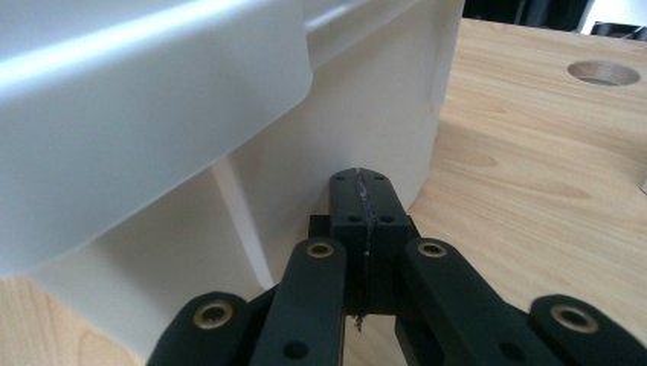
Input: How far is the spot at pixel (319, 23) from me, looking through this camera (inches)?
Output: 2.8 in
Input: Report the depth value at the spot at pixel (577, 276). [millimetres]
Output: 150 mm
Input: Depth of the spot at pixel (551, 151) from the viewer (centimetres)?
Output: 21.3 cm
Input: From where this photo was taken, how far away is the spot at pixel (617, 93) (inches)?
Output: 10.0 in
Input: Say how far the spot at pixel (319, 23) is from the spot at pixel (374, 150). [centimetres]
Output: 5.9 cm
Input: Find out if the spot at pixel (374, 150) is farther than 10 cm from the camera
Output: yep
